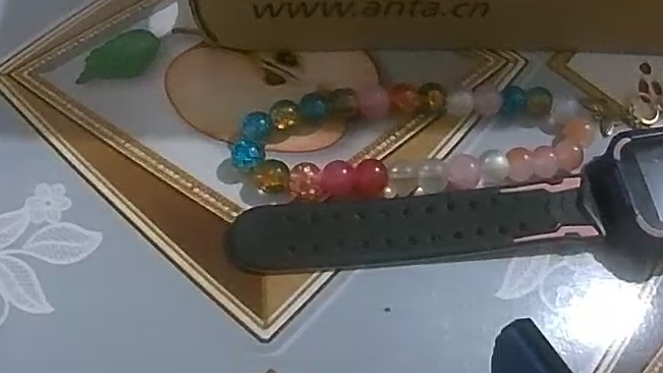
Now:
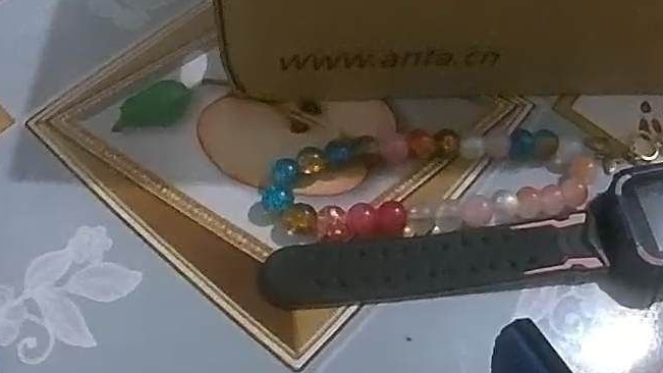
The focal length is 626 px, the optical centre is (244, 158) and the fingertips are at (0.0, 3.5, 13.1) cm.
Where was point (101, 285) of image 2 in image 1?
[58, 248]
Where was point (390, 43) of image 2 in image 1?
out of view
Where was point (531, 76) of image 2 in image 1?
[523, 31]
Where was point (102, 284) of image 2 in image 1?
[59, 247]
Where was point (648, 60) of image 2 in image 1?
[647, 19]
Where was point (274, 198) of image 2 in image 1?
[244, 154]
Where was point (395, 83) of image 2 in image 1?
[377, 33]
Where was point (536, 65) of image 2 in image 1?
[528, 19]
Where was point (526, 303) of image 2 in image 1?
[515, 273]
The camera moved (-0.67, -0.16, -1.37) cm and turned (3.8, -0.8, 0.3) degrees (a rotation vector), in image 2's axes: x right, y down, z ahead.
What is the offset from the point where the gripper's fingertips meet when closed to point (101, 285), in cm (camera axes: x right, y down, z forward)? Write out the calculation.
In image 1: (58, 248)
Lens distortion: small
Without the rotation = (58, 248) rotated by (-3.8, 0.8, -0.3) degrees = (66, 291)
Parallax in x = 66 − 101 = -35 px
Pixels from centre = 66 − 244 = -178 px
Depth = (focal length × move right − pixels from centre × move ahead) / parallax = (626 × (-0.67) − (-178) × (-1.37)) / (-35) = (-419.42 − 243.86) / (-35) = -663.28 / (-35) = 19.0 cm
Right of the camera ≈ -4.5 cm
Down from the camera ≈ 4.0 cm
From the fingertips = (right, down, depth) − fingertips = (-4.5, 4.0, 19.0) − (0.0, 3.5, 13.1) = (-4.5, 0.5, 5.9) cm
Between the fingers? no
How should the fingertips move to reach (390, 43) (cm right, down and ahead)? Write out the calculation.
In image 1: out of view, so can't triangulate
Estimated depth ≈ 19.9 cm
Right of the camera ≈ 4.8 cm
Down from the camera ≈ -3.8 cm
From the fingertips = (right, down, depth) − fingertips = (4.8, -3.8, 19.9) − (0.0, 3.5, 13.1) = (4.8, -7.3, 6.8) cm
Between the fingers? no
